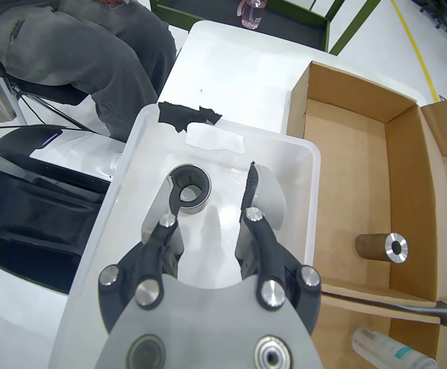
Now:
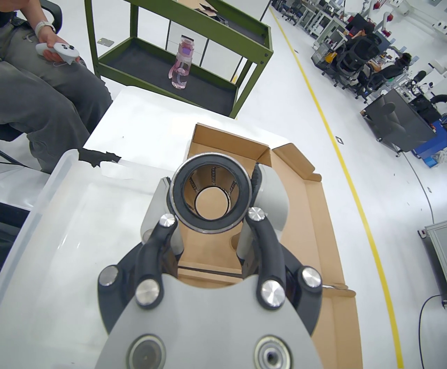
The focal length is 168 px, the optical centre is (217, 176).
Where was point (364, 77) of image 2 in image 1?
out of view
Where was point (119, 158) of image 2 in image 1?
[219, 116]
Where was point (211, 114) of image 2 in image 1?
[315, 53]
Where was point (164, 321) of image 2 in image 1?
on the gripper
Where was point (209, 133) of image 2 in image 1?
[327, 78]
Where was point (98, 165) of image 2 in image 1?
[185, 129]
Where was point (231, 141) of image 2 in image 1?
[357, 92]
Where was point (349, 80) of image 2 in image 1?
out of view
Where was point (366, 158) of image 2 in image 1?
out of view
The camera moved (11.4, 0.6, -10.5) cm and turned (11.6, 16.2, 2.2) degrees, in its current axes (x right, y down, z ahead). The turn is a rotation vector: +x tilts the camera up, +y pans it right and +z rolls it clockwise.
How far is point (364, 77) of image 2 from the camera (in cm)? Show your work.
Same point in image 1: out of view, so can't triangulate
Depth by eye ≈ 305.3 cm
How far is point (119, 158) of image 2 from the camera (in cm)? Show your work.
Same point in image 1: (219, 116)
Lens distortion: small
With the camera's turn undone = (219, 116) rotated by (-11.6, -16.2, -2.2) degrees = (170, 152)
Parallax in x = 170 - 119 = 51 px
Pixels from centre = 170 - 217 = -47 px
Depth = (focal length · move right - pixels from centre · move ahead) / parallax = (168 · 11.4 - (-47) · (-10.5)) / 51 = (1915.2 - 493.5) / 51 = 1421.7 / 51 = 27.9 cm
